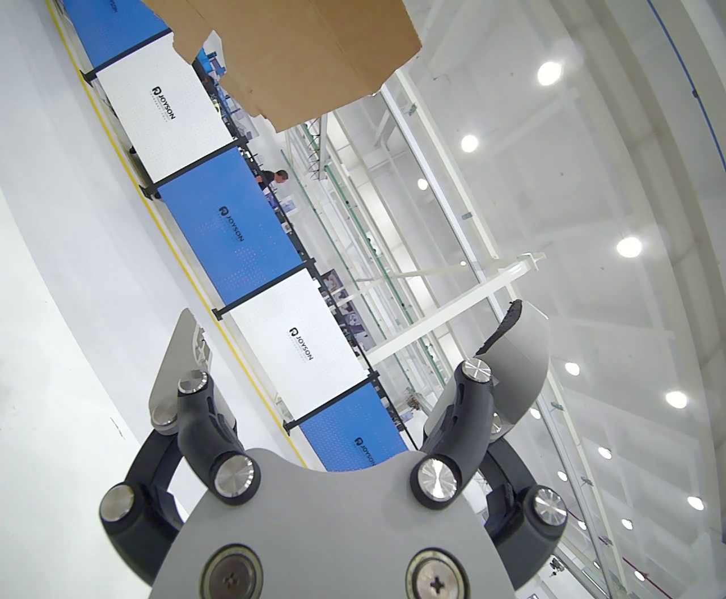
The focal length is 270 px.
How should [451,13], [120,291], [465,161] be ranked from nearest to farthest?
[120,291], [451,13], [465,161]

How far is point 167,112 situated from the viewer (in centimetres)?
256.4

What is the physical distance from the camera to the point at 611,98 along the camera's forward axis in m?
2.19

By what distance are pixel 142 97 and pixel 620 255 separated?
207.63 inches

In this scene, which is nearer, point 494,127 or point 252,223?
point 252,223

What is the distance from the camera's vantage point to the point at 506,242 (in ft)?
13.23

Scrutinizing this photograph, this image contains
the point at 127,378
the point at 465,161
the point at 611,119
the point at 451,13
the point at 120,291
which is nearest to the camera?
the point at 127,378

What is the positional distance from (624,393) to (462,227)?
3.26 meters

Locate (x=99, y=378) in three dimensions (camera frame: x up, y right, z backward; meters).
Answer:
(-0.355, -1.041, -1.155)

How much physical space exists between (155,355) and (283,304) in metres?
1.39

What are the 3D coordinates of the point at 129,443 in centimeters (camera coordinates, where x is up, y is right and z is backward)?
(-20.3, -29.1, -36.7)

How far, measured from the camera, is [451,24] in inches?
120.18

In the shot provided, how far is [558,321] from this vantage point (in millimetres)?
3852

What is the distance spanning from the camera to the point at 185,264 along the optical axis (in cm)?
257.8

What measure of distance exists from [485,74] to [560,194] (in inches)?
67.81

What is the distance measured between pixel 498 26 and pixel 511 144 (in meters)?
1.27

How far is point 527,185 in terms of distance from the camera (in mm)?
3337

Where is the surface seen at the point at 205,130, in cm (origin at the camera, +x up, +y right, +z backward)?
(161.7, -133.9, -261.6)

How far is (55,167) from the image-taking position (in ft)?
5.06

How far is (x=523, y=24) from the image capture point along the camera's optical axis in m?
2.45

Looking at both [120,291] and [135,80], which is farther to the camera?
[135,80]

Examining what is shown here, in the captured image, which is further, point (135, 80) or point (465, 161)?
point (465, 161)

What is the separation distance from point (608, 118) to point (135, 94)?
4579mm
